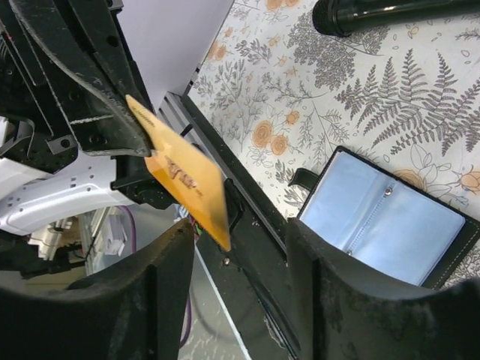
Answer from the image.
Pushing the flowery table cover at (429, 93) rightward: does that bring it nearer the image centre?
No

Would the flowery table cover at (429, 93) be left of centre in a horizontally flipped copy of this image?
Yes

